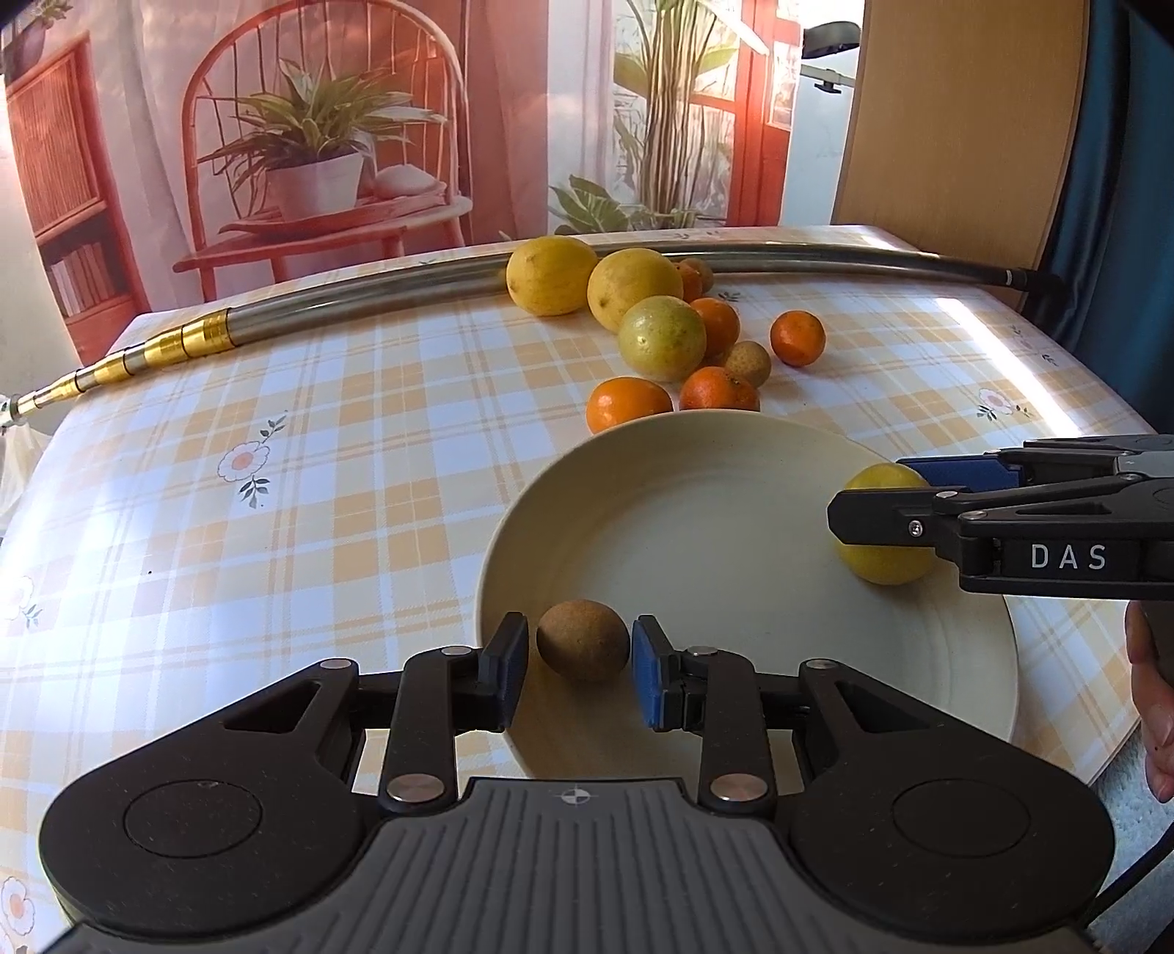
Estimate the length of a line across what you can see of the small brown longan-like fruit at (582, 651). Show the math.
True size ≈ 2.5 cm
Endpoints: (582, 599), (582, 684)
Size in pixels = 684 - 599 = 85 px
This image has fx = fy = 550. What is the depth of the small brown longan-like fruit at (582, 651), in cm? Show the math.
Distance = focal length * true size / size in pixels = 550 * 2.5 / 85 = 16.2 cm
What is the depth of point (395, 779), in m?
0.061
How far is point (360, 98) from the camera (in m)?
0.542
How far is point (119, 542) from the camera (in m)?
0.209
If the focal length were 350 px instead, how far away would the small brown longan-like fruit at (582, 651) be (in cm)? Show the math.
Distance = focal length * true size / size in pixels = 350 * 2.5 / 85 = 10.3 cm
